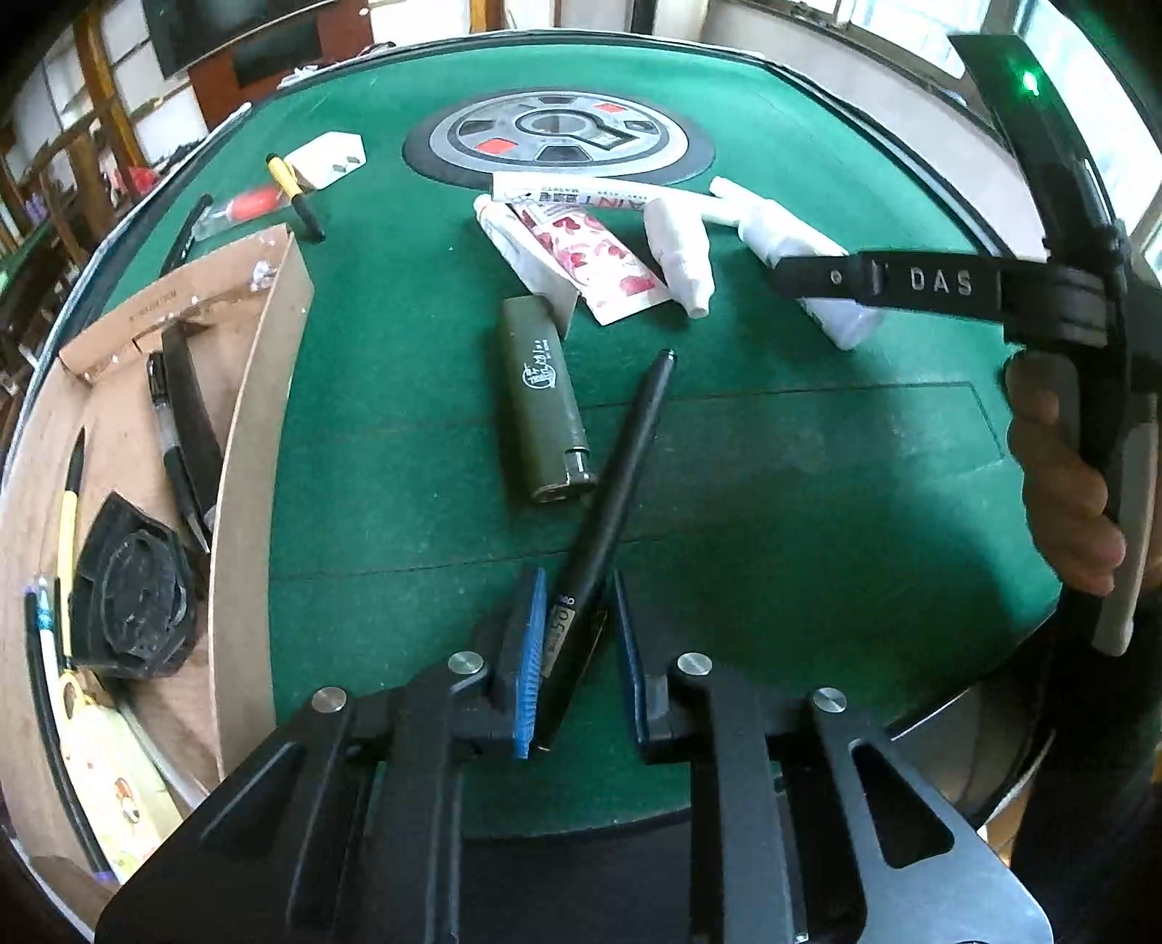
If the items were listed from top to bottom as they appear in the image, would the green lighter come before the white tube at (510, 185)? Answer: No.
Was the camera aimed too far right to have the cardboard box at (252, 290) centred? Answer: Yes.
